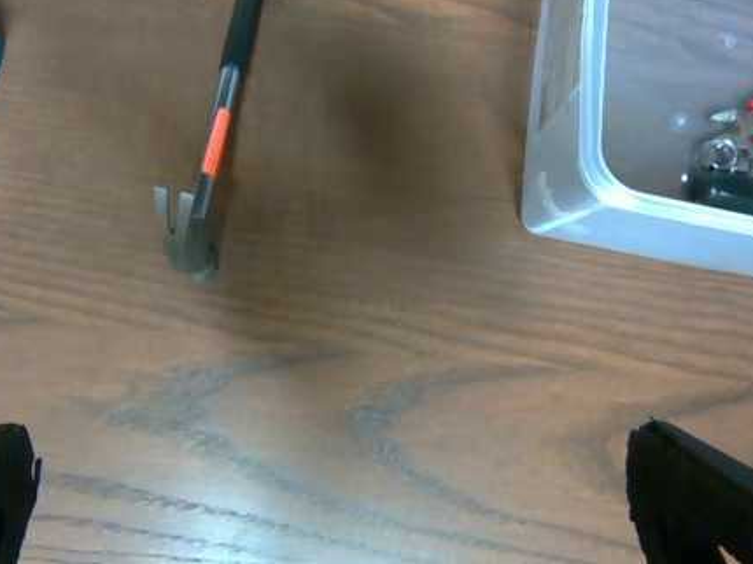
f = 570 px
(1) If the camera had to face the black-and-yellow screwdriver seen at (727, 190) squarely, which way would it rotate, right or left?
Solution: right
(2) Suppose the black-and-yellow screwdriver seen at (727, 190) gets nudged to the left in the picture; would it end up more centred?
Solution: yes
